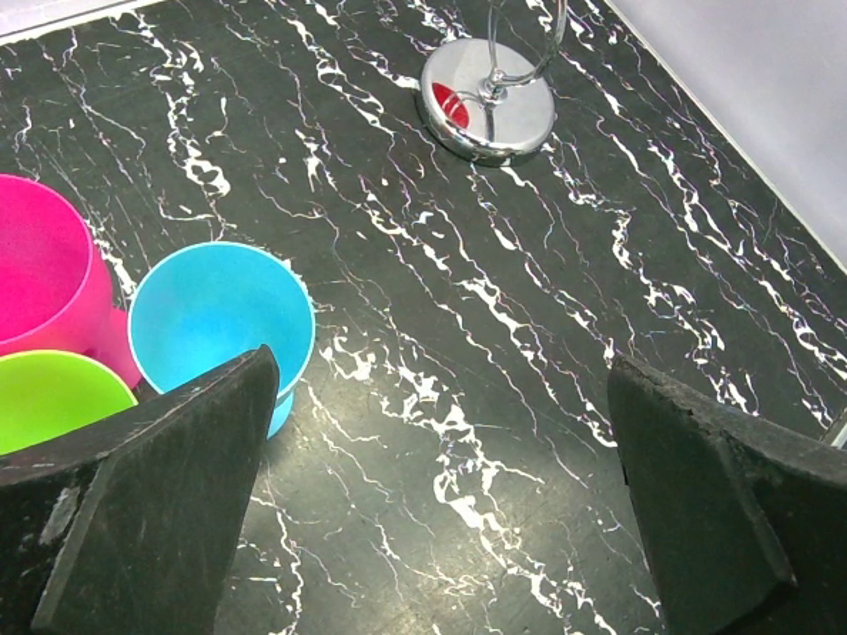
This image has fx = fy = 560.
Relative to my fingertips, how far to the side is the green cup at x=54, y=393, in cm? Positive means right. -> -17.5
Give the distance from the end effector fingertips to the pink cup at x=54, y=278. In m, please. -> 0.285
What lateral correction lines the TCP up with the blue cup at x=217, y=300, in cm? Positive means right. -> -12.8
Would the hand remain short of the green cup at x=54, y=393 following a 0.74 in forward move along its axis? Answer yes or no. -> yes
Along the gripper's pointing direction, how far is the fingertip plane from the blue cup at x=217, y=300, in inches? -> 4.7
